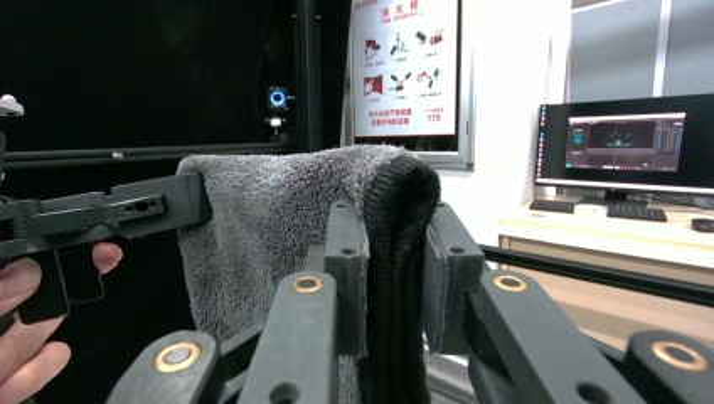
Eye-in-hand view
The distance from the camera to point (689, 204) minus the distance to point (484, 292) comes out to 4.2 ft.
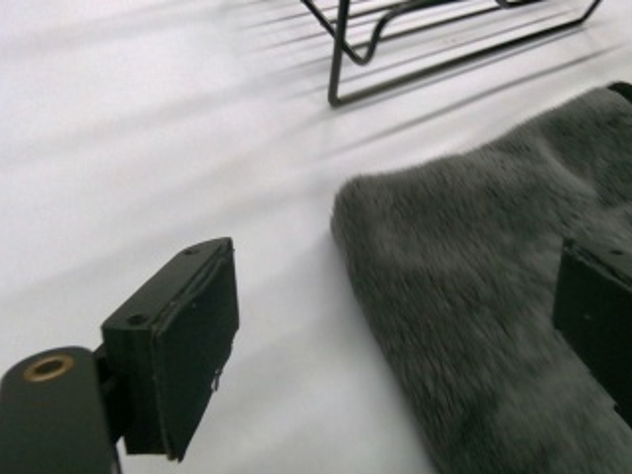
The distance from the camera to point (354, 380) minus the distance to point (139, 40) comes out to -0.2 ft.
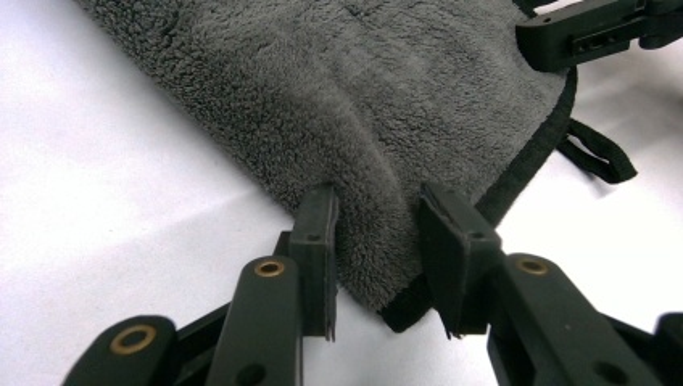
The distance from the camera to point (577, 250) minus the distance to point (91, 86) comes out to 0.1 ft.
